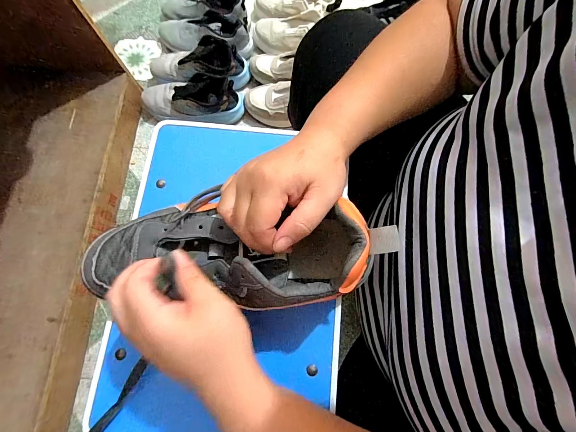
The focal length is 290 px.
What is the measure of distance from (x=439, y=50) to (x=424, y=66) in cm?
1.9

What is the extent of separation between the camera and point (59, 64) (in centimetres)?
67.1

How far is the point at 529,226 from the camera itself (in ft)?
0.606

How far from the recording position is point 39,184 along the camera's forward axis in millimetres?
679

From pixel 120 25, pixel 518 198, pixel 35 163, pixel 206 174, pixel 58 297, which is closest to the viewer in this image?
pixel 518 198

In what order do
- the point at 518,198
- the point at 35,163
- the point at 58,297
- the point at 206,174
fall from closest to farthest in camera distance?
the point at 518,198 → the point at 206,174 → the point at 58,297 → the point at 35,163

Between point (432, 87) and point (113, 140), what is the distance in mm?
748

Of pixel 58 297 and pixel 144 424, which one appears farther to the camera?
pixel 58 297

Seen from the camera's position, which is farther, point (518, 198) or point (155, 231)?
point (155, 231)

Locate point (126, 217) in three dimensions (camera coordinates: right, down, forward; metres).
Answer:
(-0.445, 0.003, 0.789)

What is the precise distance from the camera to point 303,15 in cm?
81.3

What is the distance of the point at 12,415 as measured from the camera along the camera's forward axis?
1.838 feet

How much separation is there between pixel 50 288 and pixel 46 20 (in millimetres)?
556

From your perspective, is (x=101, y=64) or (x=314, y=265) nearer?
(x=314, y=265)

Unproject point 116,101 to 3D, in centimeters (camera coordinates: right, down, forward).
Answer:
(-45.5, -30.2, 75.7)

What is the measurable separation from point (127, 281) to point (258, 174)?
12.0cm

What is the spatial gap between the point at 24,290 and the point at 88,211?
20.2 cm

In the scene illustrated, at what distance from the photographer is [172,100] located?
2.583ft

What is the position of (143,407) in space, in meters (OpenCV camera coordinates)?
(-0.142, 0.189, 0.281)

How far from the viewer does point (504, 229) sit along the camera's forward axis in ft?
0.638

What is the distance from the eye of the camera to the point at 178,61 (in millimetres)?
795

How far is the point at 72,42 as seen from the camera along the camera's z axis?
0.642m

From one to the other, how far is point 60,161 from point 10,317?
0.360 m
